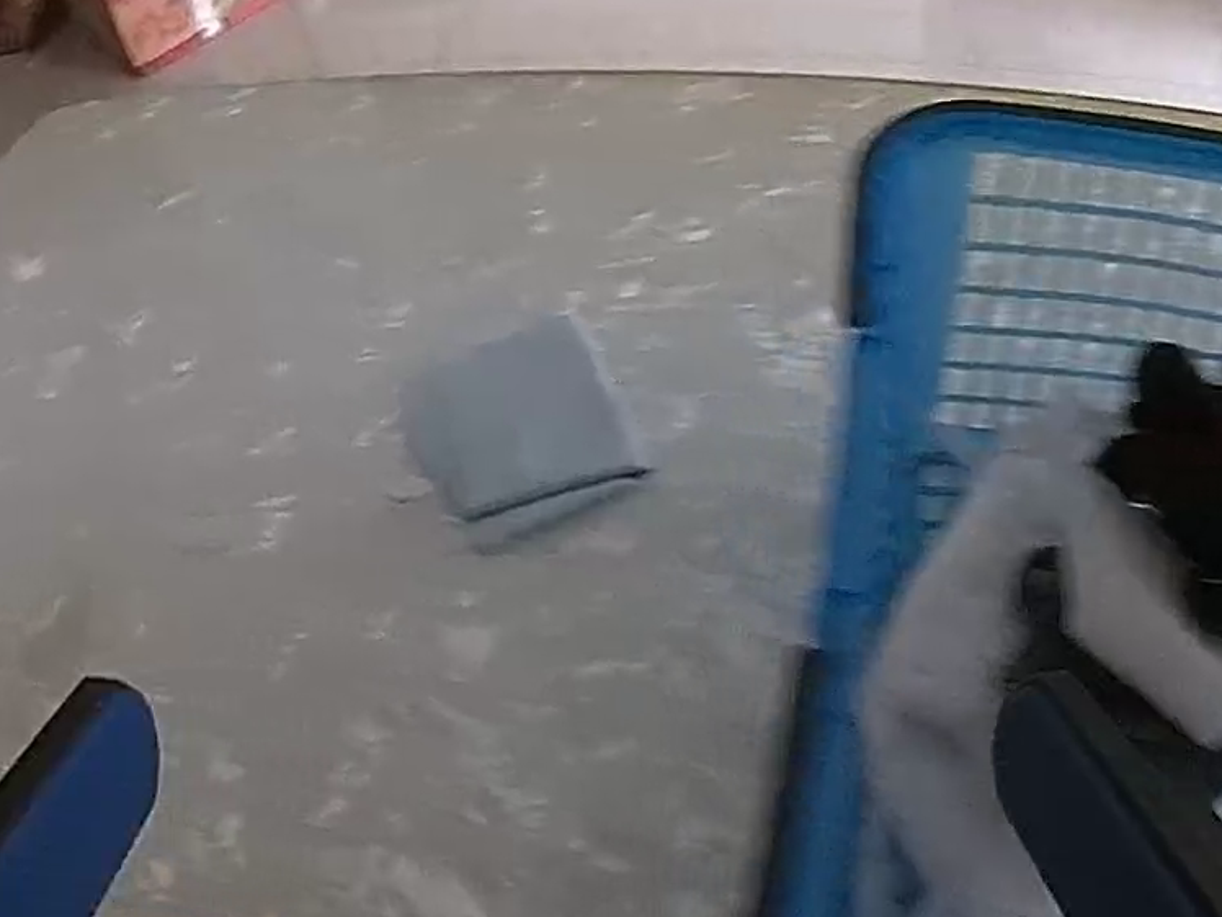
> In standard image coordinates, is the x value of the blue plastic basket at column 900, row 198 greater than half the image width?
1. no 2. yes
2. yes
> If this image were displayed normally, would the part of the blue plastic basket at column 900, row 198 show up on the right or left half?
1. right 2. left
1. right
